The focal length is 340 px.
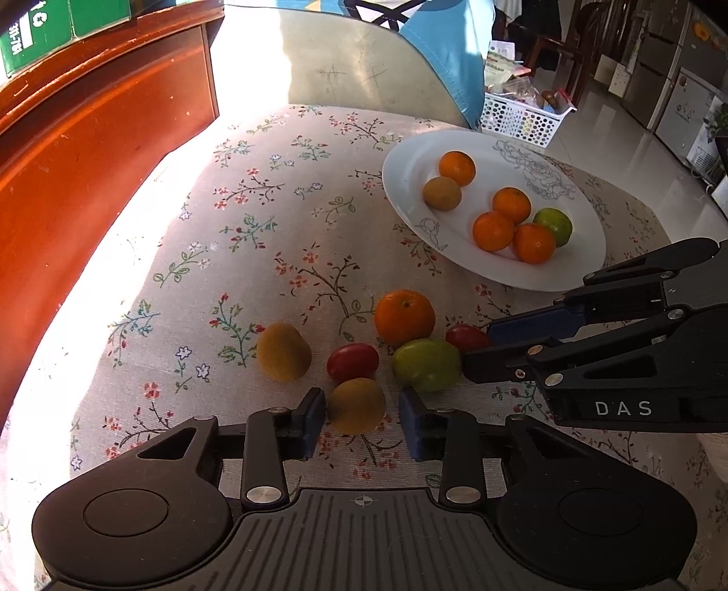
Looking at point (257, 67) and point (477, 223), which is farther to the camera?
point (257, 67)

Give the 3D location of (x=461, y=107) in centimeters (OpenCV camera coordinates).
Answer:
(10.7, -23.1, 31.8)

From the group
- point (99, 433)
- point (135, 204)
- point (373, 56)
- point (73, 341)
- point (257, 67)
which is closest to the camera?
point (99, 433)

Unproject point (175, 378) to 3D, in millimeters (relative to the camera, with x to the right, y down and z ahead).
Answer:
(-107, 37, 169)

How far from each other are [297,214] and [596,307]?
0.693 ft

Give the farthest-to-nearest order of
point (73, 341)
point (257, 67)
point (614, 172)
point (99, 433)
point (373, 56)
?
1. point (614, 172)
2. point (257, 67)
3. point (373, 56)
4. point (73, 341)
5. point (99, 433)

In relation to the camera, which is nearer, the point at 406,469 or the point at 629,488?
the point at 629,488

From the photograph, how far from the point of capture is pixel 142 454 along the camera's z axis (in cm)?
6.7

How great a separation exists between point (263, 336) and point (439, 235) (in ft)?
0.440

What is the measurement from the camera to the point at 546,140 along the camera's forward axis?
1.036 metres

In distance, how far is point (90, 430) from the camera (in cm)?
14.3

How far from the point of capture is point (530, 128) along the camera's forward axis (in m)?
1.017

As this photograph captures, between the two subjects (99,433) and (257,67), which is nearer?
(99,433)

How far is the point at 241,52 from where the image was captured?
0.296 meters

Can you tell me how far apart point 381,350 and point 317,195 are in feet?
0.470

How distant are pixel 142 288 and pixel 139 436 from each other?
0.348ft

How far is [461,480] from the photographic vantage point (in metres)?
0.064

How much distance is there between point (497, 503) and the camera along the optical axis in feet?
0.185

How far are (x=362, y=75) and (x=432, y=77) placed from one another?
0.252 feet

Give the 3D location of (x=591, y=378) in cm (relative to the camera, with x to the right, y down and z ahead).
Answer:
(7.7, 2.2, 9.6)

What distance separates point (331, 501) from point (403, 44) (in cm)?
38.2

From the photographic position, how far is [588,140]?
1275mm

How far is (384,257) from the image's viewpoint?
8.97 inches
